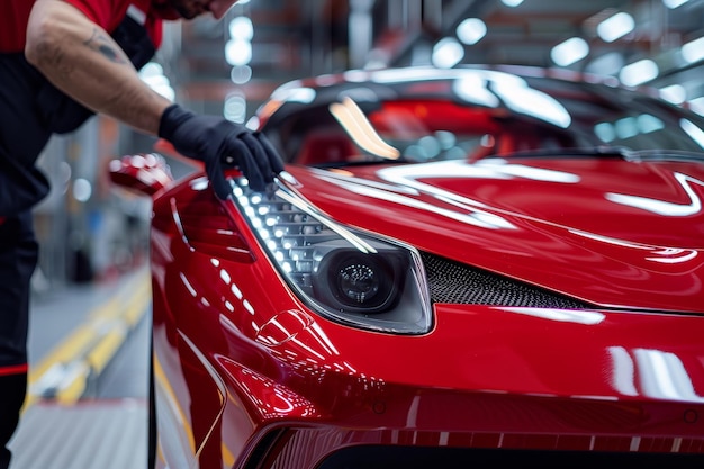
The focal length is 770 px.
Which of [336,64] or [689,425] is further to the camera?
[336,64]

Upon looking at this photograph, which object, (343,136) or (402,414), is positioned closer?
(402,414)

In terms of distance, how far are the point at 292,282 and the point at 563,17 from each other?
10143mm

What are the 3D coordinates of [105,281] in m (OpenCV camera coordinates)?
(-4.10, 0.78, 12.77)

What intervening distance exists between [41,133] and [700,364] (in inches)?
57.7

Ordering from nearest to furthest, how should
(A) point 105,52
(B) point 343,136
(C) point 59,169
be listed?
(A) point 105,52, (B) point 343,136, (C) point 59,169

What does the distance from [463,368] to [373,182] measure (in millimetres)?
561

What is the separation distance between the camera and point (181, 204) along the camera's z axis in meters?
1.54

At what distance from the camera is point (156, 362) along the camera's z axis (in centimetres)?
155

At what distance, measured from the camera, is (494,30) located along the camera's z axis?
10.8 meters

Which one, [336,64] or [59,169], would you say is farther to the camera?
[336,64]

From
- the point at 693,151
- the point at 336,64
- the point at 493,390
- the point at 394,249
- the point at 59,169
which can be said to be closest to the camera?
the point at 493,390

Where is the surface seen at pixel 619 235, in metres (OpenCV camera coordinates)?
(0.44, 0.00, 1.28)

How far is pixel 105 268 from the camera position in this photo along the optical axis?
1438 centimetres

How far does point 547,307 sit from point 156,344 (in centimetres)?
78

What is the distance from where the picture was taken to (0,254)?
5.89ft

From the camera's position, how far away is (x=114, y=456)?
8.04 feet

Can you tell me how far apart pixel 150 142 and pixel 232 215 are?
23179 millimetres

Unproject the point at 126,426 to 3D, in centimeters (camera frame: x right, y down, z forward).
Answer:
(-81, 69, 277)

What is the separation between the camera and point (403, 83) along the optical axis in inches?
94.0

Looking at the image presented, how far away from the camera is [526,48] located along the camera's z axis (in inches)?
466

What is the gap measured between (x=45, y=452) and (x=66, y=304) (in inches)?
241

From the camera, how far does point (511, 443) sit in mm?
1048
